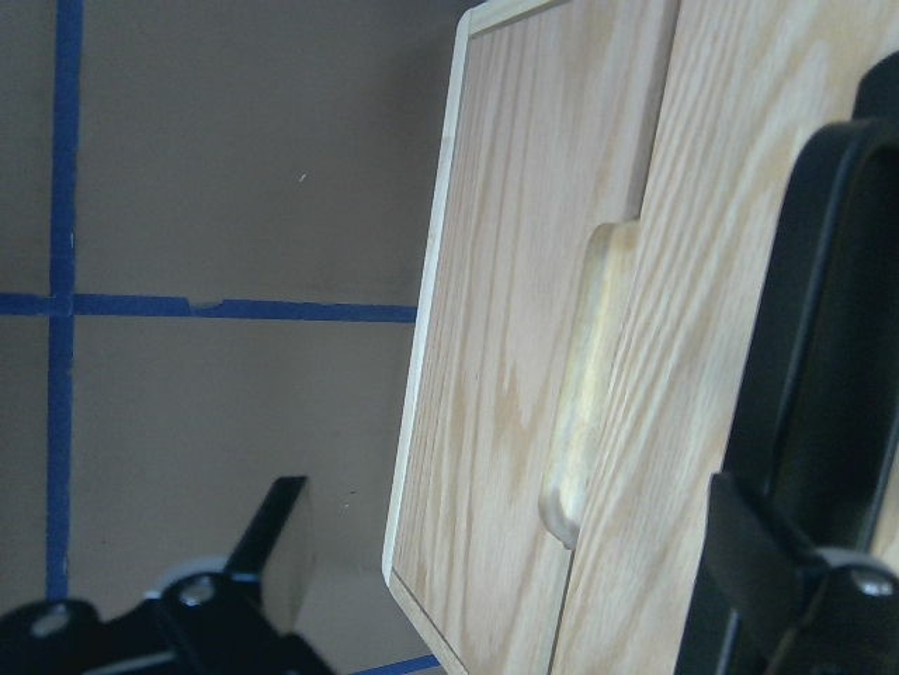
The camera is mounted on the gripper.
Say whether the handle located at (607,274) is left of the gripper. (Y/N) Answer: N.
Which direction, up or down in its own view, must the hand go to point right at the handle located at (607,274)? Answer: Up.
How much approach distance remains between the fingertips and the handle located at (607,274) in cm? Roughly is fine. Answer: 10 cm.
